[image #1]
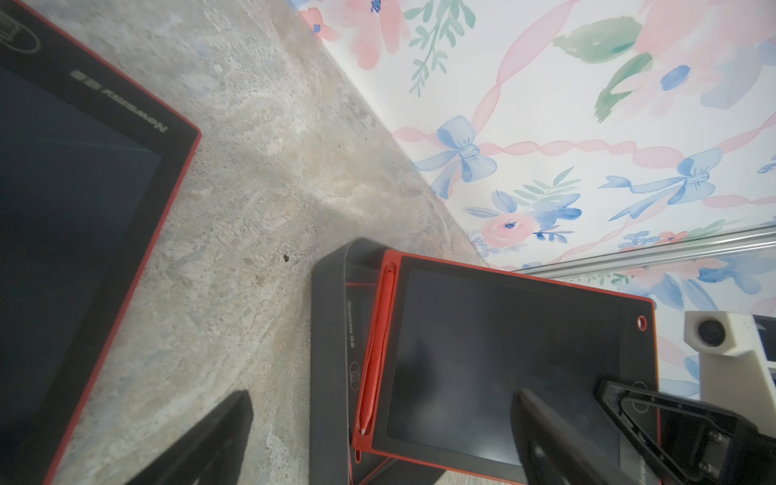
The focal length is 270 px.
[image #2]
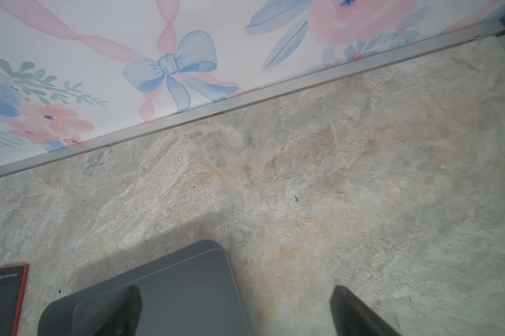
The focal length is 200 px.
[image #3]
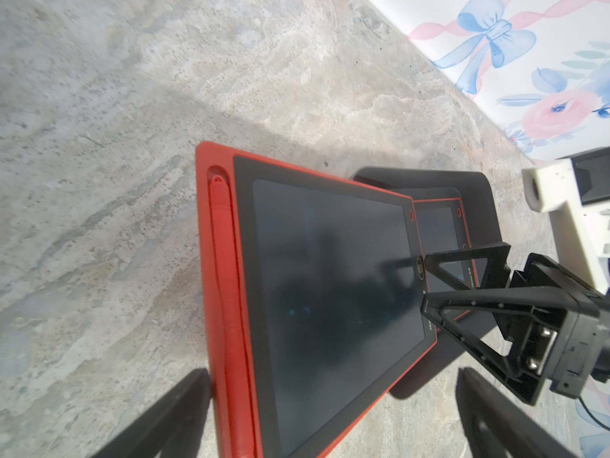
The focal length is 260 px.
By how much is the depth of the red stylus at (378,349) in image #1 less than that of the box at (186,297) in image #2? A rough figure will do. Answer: 51 mm.
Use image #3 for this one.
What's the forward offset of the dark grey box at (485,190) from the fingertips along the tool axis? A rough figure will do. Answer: Roughly 279 mm.
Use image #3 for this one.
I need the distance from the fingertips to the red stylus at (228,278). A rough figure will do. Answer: Roughly 52 mm.
